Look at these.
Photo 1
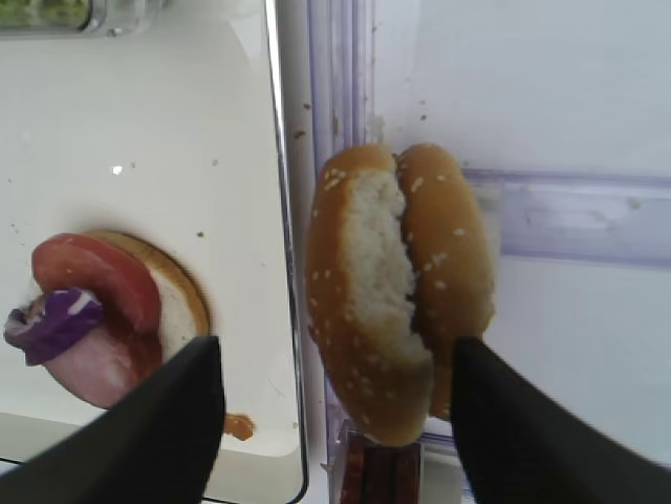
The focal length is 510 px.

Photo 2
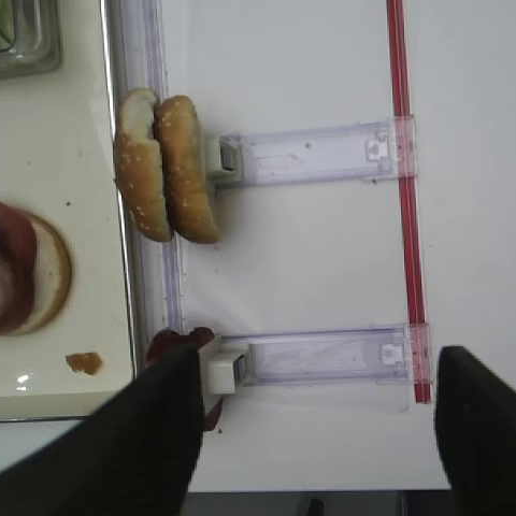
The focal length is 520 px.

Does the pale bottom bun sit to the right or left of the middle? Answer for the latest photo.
left
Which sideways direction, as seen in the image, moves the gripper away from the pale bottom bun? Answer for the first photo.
right
